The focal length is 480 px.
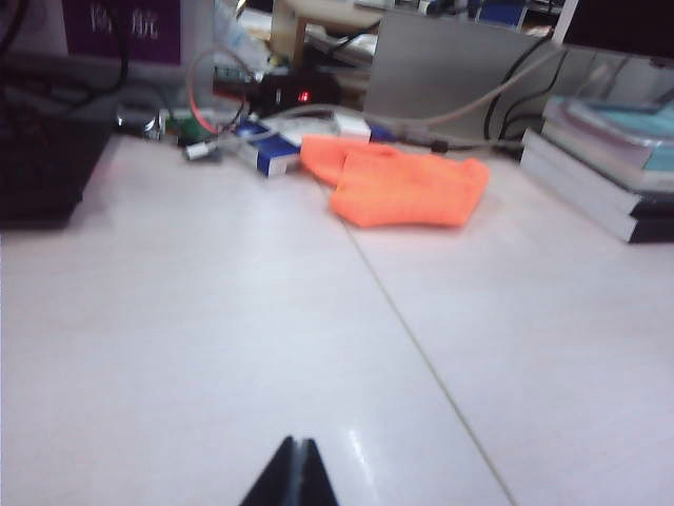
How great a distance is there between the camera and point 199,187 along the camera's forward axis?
1.550 ft

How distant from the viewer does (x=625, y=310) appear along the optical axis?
0.425 m

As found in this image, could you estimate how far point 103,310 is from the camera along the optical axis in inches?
12.32

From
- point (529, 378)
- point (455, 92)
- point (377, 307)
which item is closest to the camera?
point (529, 378)

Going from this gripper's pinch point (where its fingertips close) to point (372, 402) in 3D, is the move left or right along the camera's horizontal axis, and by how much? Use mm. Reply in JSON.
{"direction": "right", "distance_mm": 25}

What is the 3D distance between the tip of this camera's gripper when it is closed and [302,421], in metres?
0.184

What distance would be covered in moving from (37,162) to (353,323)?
0.891 ft

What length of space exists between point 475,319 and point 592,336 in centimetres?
9.7

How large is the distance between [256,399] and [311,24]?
523 mm

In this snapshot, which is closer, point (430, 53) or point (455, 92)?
point (430, 53)

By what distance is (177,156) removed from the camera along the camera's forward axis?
20.49 inches

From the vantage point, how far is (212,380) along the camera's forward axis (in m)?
0.283

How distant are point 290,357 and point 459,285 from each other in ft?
0.570

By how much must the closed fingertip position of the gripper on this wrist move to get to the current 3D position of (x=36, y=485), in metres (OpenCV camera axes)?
(-0.131, 0.067, 0.121)

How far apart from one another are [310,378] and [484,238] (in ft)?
0.889

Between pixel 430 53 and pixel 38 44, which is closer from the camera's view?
pixel 38 44

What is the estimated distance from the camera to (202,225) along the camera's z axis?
41.7cm

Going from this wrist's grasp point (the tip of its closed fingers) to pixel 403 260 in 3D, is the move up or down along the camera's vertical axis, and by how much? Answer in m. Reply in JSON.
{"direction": "up", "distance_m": 0.032}

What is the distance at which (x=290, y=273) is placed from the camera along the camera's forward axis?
38.2cm

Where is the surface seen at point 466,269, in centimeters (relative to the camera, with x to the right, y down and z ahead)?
(10.9, 1.4, 43.4)

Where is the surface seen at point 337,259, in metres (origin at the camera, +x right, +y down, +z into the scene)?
(-0.007, 0.005, 0.410)

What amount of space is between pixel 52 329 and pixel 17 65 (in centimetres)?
33.6

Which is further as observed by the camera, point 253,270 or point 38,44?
point 38,44

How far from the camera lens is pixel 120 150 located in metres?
0.508

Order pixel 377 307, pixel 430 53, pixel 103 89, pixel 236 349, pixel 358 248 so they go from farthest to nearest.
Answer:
pixel 430 53 > pixel 103 89 > pixel 358 248 > pixel 377 307 > pixel 236 349

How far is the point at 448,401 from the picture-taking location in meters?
0.300

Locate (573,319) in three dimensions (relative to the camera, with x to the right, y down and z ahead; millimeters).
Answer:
(188, 54, 398)
